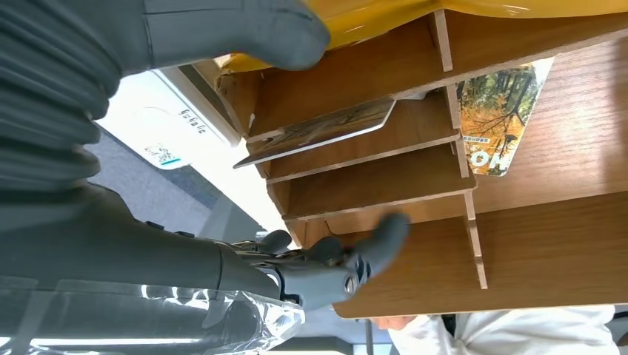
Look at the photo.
Compute the depth of the point at column 591, row 31 in camera coordinates. [mm] A rough figure will do. It's 112 mm away.
Compute the depth of the point at column 178, row 187 in camera coordinates. [mm] A rough figure will do. It's 1768 mm away.
Compute the depth of the point at column 348, row 160 in camera coordinates. [mm] A rough figure will do. It's 156 mm away.
